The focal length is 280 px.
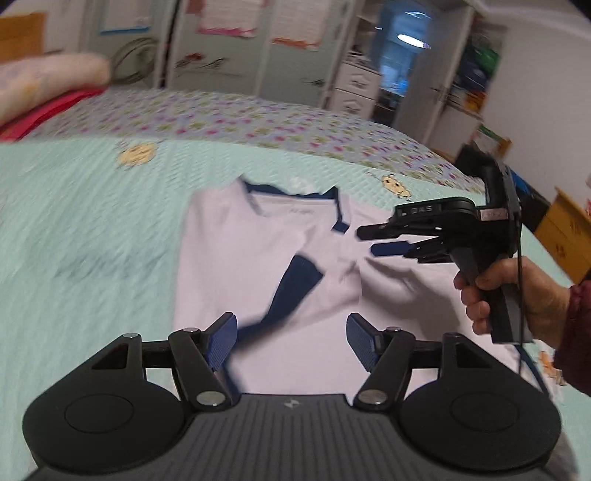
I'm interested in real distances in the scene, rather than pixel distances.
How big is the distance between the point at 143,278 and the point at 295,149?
20.78 inches

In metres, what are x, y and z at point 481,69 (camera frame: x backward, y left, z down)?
(-1.709, -1.825, -1.739)

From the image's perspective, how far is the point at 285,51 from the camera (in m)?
1.698

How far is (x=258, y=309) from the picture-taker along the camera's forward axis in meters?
0.252

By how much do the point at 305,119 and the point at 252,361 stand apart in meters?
0.949

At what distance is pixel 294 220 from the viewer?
0.385m

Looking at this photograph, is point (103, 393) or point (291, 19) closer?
point (103, 393)

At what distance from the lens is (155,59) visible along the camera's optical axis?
4.929 feet

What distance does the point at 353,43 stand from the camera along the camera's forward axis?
1.863 meters

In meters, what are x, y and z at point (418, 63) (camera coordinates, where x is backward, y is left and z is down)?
(-2.346, -1.455, -2.134)

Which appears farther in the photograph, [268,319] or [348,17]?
[348,17]

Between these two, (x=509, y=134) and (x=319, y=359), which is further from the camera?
(x=509, y=134)

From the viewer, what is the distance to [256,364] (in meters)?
0.209

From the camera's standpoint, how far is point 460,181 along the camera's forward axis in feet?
2.914

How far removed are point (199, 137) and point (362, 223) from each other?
0.447 meters

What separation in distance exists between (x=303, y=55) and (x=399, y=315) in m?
2.157

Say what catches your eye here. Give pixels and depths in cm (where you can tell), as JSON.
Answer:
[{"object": "navy collar", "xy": [267, 188], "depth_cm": 42.8}, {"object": "navy cuff", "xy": [299, 278], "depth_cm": 29.0}, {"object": "white shirt", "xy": [240, 266], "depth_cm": 28.8}, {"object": "doorway", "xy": [399, 63]}, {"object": "floral bedspread", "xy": [259, 126], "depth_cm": 75.5}, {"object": "mint quilt", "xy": [85, 229], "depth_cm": 27.3}]

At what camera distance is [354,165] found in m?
0.654
